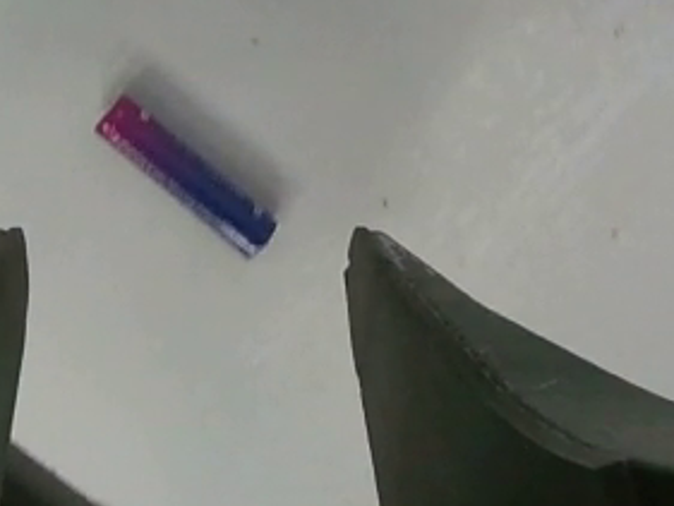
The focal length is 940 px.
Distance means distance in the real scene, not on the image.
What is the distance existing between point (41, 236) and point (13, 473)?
0.067 m

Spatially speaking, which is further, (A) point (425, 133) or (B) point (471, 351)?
(A) point (425, 133)

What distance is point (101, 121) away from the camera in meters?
0.191

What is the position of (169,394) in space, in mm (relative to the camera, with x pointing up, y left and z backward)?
(-33, 40, -223)

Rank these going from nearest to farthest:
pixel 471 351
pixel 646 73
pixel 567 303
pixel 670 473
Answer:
pixel 670 473, pixel 471 351, pixel 646 73, pixel 567 303

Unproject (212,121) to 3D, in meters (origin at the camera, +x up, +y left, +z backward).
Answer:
(0.028, 0.026, -0.194)

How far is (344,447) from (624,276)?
0.074m

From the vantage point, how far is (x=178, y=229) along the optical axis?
20.5 cm

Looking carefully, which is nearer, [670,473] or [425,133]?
[670,473]

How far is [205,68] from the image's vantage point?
0.621ft

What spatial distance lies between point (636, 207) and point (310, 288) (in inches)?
2.74

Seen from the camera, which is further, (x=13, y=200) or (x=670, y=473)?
(x=13, y=200)

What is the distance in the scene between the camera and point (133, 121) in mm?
192

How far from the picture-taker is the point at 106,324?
0.215 metres

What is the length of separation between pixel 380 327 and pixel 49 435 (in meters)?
0.130

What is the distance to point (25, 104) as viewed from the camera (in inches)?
7.56

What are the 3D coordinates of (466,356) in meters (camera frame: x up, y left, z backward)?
(-0.010, -0.012, -0.097)

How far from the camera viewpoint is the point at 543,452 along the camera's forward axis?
72mm

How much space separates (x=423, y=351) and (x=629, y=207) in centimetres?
11.1

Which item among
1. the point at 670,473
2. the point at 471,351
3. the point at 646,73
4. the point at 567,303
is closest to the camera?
the point at 670,473

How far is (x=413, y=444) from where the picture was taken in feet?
0.366

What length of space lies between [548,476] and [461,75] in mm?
131

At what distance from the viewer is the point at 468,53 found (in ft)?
0.619
